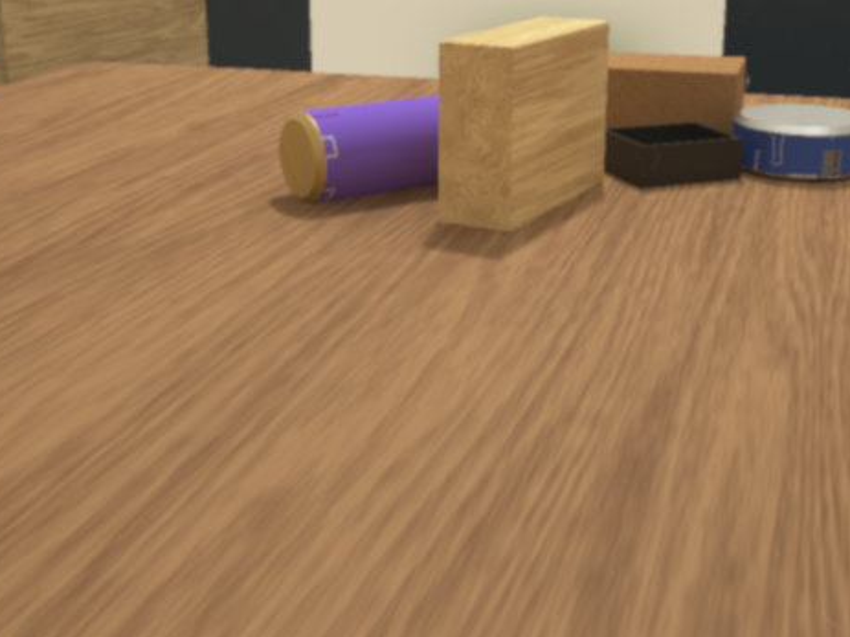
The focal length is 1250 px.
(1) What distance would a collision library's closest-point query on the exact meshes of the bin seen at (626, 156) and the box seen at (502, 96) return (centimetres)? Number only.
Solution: 1.3
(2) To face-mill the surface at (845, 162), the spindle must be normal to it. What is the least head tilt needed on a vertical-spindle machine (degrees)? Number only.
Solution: 90
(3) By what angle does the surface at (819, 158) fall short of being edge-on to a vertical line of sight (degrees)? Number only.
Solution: 0
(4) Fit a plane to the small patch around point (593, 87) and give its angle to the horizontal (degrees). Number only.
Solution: 90
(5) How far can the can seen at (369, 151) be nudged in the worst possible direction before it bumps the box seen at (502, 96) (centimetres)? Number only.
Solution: 0.6
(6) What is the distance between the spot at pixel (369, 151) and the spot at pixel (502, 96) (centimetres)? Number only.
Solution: 9.9
